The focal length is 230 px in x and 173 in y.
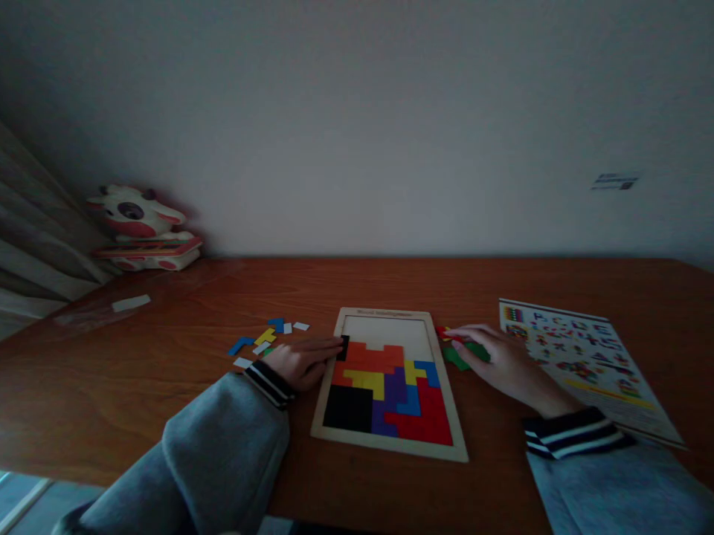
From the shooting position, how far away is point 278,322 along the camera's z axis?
1.476ft

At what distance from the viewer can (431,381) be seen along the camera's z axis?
34.3 cm

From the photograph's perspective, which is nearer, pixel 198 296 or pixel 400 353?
pixel 400 353

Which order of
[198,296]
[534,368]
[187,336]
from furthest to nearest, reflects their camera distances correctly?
[198,296]
[187,336]
[534,368]

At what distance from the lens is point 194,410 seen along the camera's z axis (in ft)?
0.82

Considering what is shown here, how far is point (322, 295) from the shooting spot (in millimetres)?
527

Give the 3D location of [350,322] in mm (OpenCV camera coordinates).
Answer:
(-15, 141, 447)

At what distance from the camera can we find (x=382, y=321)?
45.2 cm

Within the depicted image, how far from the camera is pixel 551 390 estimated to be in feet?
0.94

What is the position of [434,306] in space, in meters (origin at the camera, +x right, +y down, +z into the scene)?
(0.156, 0.106, 0.494)

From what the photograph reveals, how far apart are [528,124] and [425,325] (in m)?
1.59

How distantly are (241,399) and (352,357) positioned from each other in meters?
0.17

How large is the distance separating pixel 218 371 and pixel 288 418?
15.8 cm

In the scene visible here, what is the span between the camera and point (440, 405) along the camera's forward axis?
0.31m

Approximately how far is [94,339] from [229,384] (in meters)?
0.40

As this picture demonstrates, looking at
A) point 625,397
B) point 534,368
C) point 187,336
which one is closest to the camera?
point 534,368

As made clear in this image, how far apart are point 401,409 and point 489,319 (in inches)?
10.72

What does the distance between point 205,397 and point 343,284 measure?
1.196 ft

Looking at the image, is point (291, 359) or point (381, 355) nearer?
point (291, 359)

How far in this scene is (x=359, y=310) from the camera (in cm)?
47.7

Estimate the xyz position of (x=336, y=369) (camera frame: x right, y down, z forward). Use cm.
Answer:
(-3.3, 20.7, 35.4)

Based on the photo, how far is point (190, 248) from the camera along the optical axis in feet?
2.05

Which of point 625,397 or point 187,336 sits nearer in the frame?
point 625,397
